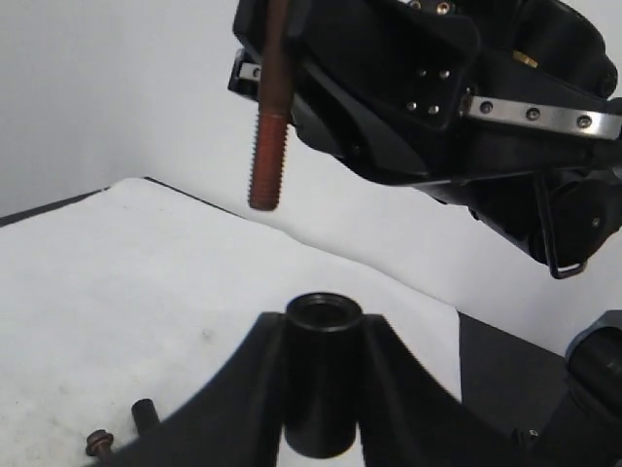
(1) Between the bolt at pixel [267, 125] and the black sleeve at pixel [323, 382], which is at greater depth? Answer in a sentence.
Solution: Between the bolt at pixel [267, 125] and the black sleeve at pixel [323, 382], the object deeper in the scene is the bolt.
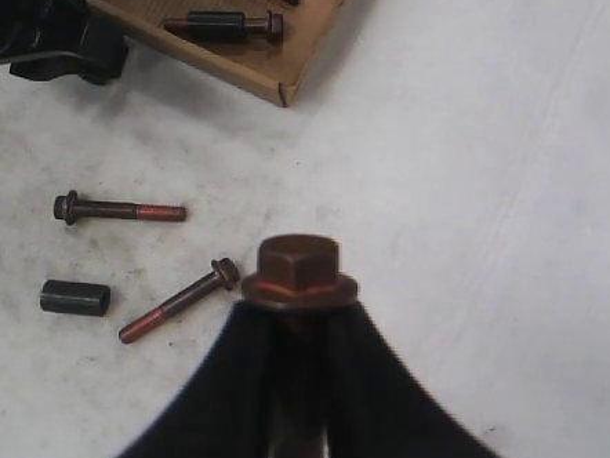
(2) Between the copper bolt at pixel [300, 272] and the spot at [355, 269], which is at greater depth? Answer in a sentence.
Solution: Between the copper bolt at pixel [300, 272] and the spot at [355, 269], the object deeper in the scene is the spot at [355, 269].
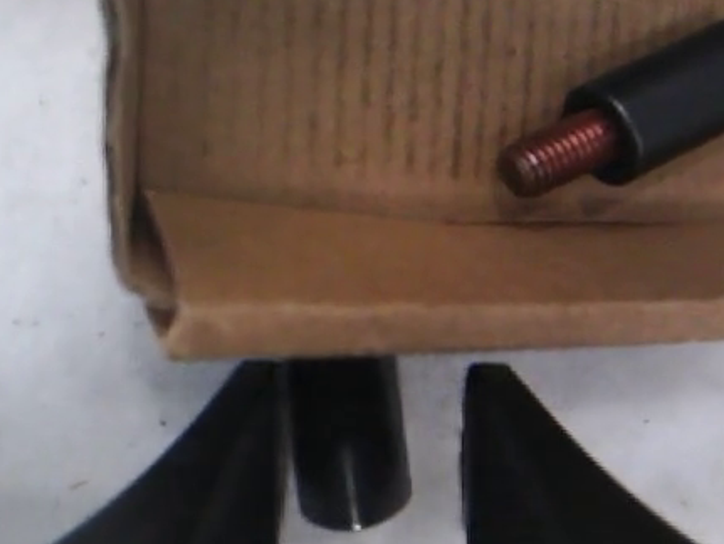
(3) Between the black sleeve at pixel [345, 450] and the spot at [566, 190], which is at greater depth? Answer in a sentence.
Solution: Between the black sleeve at pixel [345, 450] and the spot at [566, 190], the object deeper in the scene is the spot at [566, 190].
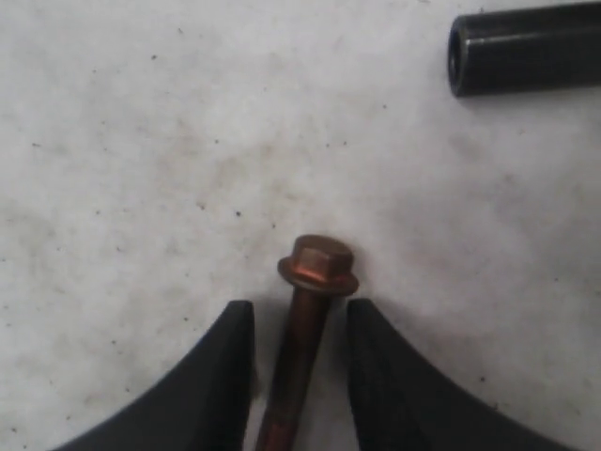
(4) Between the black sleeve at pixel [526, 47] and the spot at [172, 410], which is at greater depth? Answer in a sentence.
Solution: Between the black sleeve at pixel [526, 47] and the spot at [172, 410], the object deeper in the scene is the black sleeve at pixel [526, 47].
